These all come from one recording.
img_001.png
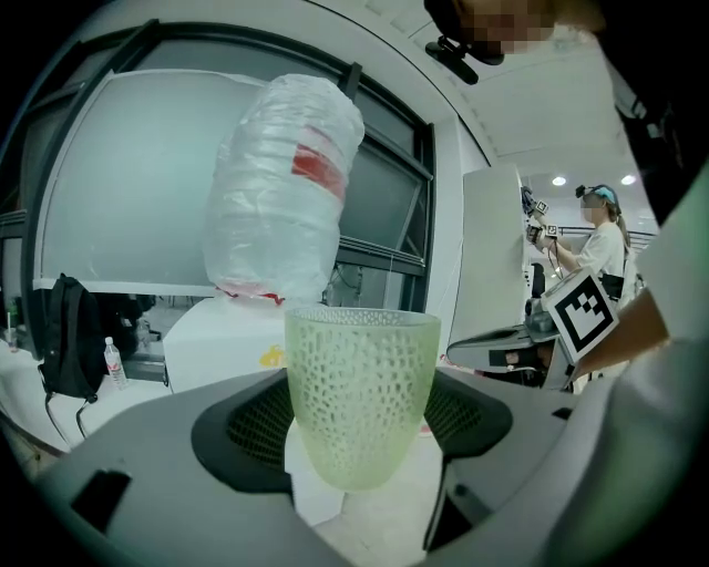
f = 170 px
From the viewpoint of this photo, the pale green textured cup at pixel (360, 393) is 2.8 inches away.
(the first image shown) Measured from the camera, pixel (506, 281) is 32.7 inches away.
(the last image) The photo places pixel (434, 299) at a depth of 48.8 inches.
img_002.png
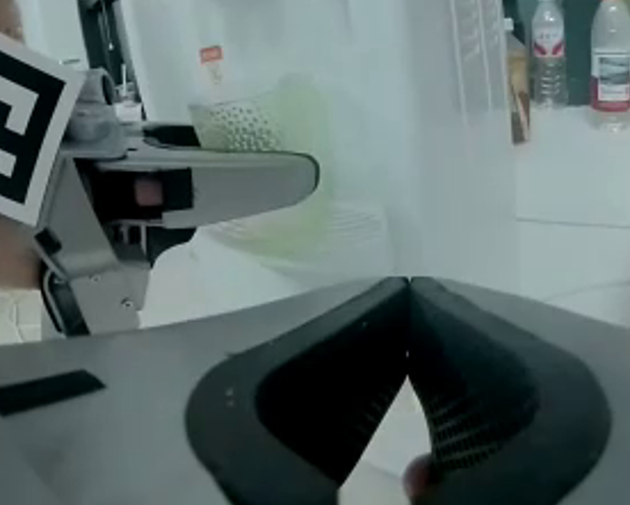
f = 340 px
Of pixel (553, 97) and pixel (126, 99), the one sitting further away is pixel (126, 99).
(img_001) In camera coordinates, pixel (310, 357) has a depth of 2.9 inches.
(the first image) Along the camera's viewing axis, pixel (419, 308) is 52.6 inches out.
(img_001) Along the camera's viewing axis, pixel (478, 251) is 38.9 inches out.
